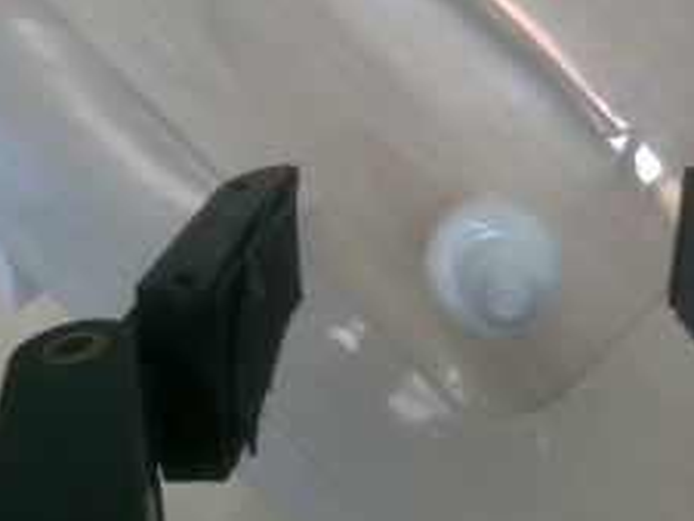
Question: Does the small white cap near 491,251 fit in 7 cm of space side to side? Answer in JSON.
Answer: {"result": true}

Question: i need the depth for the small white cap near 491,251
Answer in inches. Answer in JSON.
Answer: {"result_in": 8.0}

